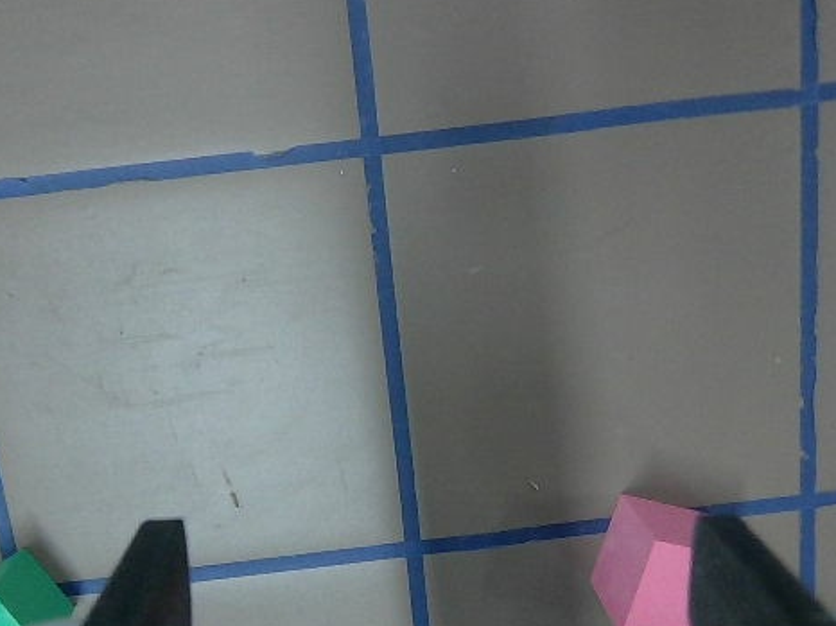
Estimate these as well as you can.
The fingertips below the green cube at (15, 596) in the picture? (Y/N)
N.
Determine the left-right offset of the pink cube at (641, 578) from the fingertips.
Close to 12.2 cm right.
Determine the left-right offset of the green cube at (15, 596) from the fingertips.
Close to 21.9 cm left.
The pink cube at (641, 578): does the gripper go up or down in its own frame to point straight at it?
It's down.
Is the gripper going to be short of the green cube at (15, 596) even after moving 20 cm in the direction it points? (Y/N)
Y
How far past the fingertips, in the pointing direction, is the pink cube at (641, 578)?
The pink cube at (641, 578): 26.4 cm.
